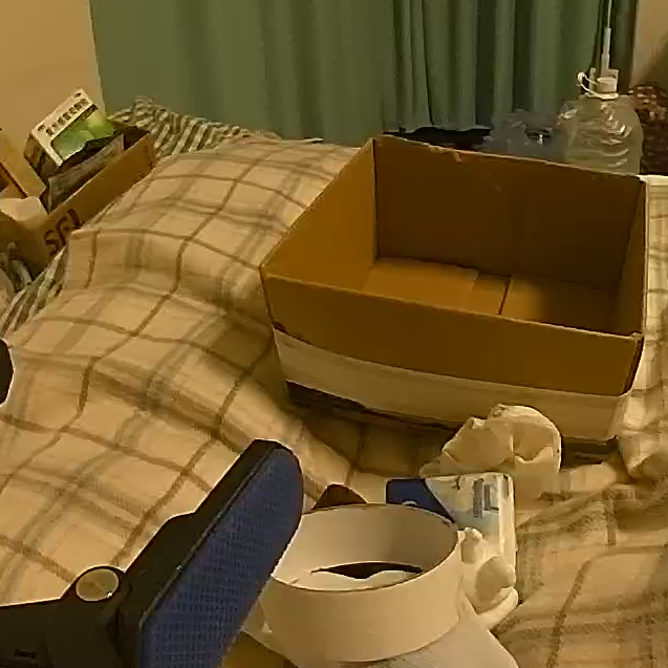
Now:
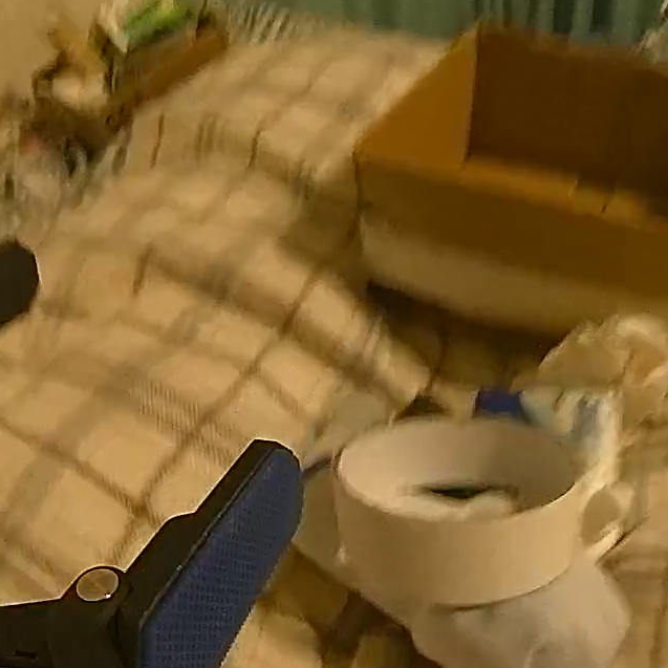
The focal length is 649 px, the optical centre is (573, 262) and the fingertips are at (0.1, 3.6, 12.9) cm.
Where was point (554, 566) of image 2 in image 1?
[440, 626]
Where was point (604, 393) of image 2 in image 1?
[496, 475]
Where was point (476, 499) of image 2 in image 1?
[376, 575]
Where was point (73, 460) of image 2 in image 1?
[38, 556]
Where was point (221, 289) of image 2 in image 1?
[155, 400]
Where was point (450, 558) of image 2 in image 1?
[350, 623]
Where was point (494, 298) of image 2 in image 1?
[398, 396]
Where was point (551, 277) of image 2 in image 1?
[446, 374]
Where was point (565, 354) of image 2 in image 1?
[460, 442]
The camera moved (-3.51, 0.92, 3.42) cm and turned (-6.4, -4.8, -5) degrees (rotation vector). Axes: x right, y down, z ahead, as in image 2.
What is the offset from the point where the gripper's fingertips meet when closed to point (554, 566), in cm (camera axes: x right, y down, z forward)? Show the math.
Same point in image 1: (440, 626)
Lens distortion: too large to triangulate
Depth ~ 18.2 cm
Right of the camera ~ -0.6 cm
Down from the camera ~ 9.3 cm
From the fingertips = (right, down, depth) - fingertips = (-0.6, 9.3, 18.2) - (0.1, 3.6, 12.9) = (-0.7, 5.7, 5.3) cm
Between the fingers? no
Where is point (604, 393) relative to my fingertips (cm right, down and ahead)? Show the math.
Same point in image 1: (496, 475)
Lens distortion: too large to triangulate
Depth ~ 30.9 cm
Right of the camera = (x - centre x) * depth / focal length = (604 - 573) * 30.9 / 649 = 1.5 cm
Down from the camera = (y - centre y) * depth / focal length = (393 - 262) * 30.9 / 649 = 6.2 cm
From the fingertips = (right, down, depth) - fingertips = (1.5, 6.2, 30.9) - (0.1, 3.6, 12.9) = (1.4, 2.6, 18.0) cm
Between the fingers? no
